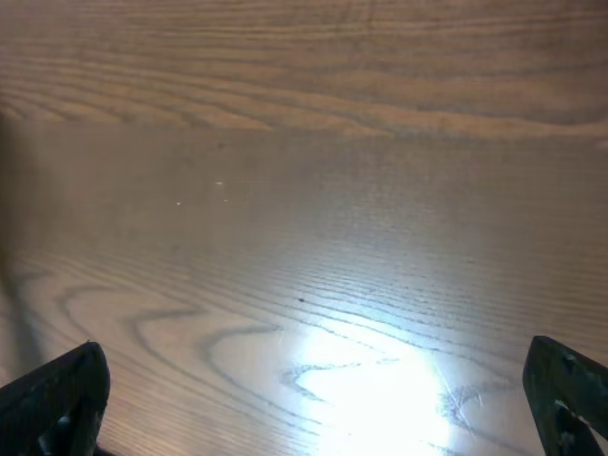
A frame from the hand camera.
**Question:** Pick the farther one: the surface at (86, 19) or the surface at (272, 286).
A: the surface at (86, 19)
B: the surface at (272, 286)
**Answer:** A

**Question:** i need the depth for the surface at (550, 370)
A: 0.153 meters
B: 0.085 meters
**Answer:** B

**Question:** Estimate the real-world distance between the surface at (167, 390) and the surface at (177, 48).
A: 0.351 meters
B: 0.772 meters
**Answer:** A

